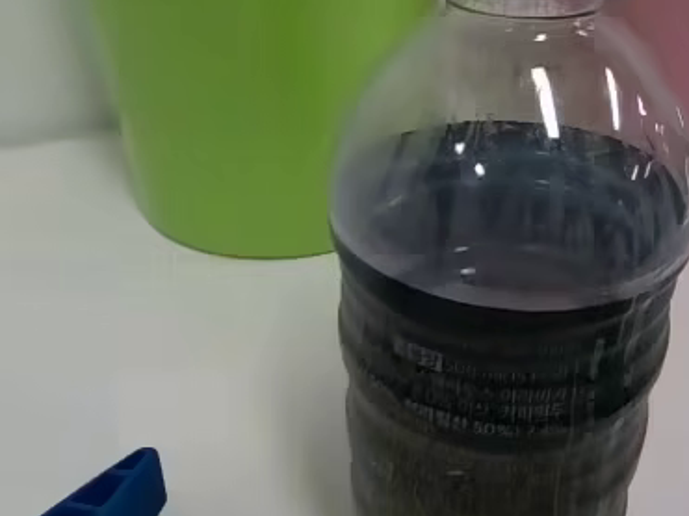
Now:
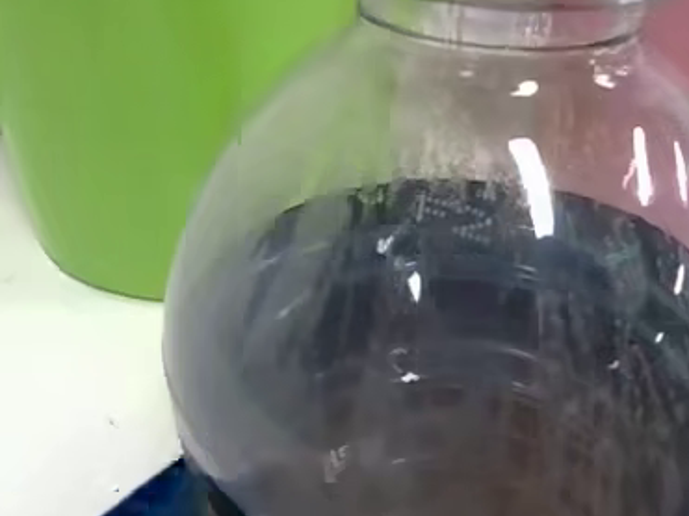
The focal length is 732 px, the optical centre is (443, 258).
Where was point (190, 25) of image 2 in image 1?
[283, 32]
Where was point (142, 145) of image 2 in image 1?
[242, 129]
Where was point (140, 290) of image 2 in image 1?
[234, 251]
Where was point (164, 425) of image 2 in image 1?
[263, 351]
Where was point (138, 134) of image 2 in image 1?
[239, 120]
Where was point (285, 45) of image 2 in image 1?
[355, 47]
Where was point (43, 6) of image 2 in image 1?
[170, 20]
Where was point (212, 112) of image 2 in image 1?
[298, 101]
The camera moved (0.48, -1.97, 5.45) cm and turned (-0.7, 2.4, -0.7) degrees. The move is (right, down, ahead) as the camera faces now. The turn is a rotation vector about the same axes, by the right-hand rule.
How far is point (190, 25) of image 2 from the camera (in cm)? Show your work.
Match in image 1: (283, 32)
Lens distortion: small
Corrected for the turn = (283, 32) rotated by (0.7, -2.4, 0.7) degrees = (253, 18)
Parallax in x = 253 - 190 = 63 px
Pixels from centre = 253 - 443 = -190 px
Depth = (focal length * move right - pixels from centre * move ahead) / parallax = (732 * 0.48 - (-190) * 5.45) / 63 = (351.36 - (-1035.5)) / 63 = 1386.86 / 63 = 22.0 cm
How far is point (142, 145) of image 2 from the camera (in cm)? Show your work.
Match in image 1: (242, 129)
Lens distortion: small
Corrected for the turn = (242, 129) rotated by (0.7, -2.4, 0.7) degrees = (210, 115)
Parallax in x = 210 - 142 = 68 px
Pixels from centre = 210 - 443 = -233 px
Depth = (focal length * move right - pixels from centre * move ahead) / parallax = (732 * 0.48 - (-233) * 5.45) / 68 = (351.36 - (-1269.85)) / 68 = 1621.21 / 68 = 23.8 cm
